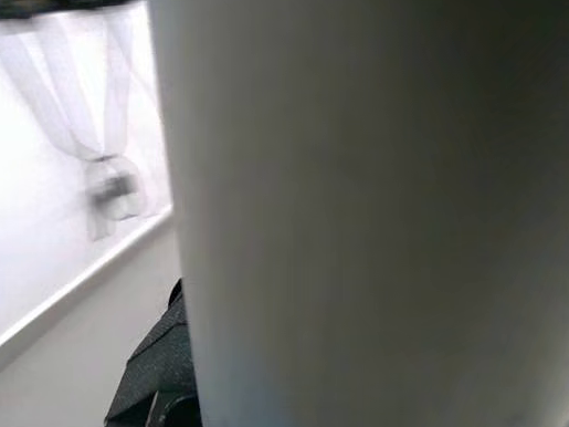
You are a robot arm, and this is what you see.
Question: What's the camera depth reading for the spot at [443, 396] in cm? Leave out the unit.
Answer: 5.5

Question: Tell me how far into the scene the spot at [467, 391] sits, measured from the camera. Answer in cm. Leave out the unit.
Answer: 5.5

Question: What distance is the spot at [349, 414] from the camera at in cm? Leave out the unit.
Answer: 5.8

Question: Does the spot at [390, 313] fall at a range of less than 2 centimeters from the camera?
Answer: No

